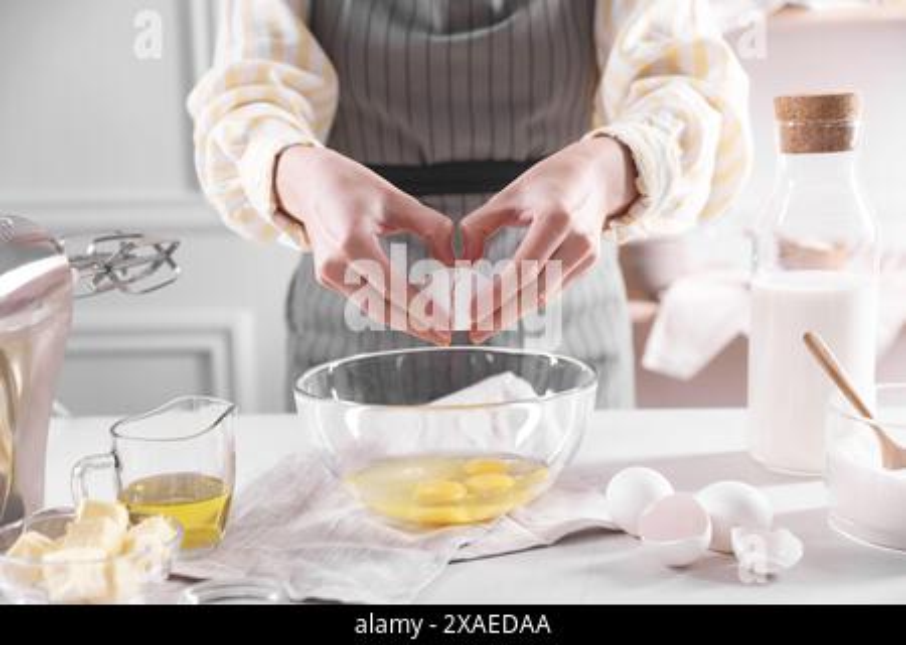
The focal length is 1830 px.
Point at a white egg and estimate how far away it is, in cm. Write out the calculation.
Location: (733, 510)
Edge pixels: (709, 514), (770, 502)
Apparent size = √((770 - 709)² + (514 - 502)²) = 62 px
Physical size ≈ 4.3 cm
Distance from the camera = focal length × physical size / apparent size = 1830 × 4.3 / 62 = 126.9 cm
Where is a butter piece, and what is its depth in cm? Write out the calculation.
Location: (77, 575)
Edge pixels: (43, 571), (107, 581)
Apparent size = √((107 - 43)² + (581 - 571)²) = 65 px
Physical size ≈ 4.1 cm
Distance from the camera = focal length × physical size / apparent size = 1830 × 4.1 / 65 = 115.4 cm
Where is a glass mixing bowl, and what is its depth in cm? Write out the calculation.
Location: (449, 428)
Edge pixels: (317, 432), (586, 420)
Apparent size = √((586 - 317)² + (432 - 420)²) = 269 px
Physical size ≈ 19.7 cm
Distance from the camera = focal length × physical size / apparent size = 1830 × 19.7 / 269 = 134.0 cm
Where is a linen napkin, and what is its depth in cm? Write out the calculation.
Location: (369, 547)
Edge pixels: (176, 567), (602, 502)
Apparent size = √((602 - 176)² + (567 - 502)²) = 431 px
Physical size ≈ 30.8 cm
Distance from the camera = focal length × physical size / apparent size = 1830 × 30.8 / 431 = 130.8 cm
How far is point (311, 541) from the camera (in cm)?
131.0
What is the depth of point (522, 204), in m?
1.385
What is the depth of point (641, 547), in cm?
129.4
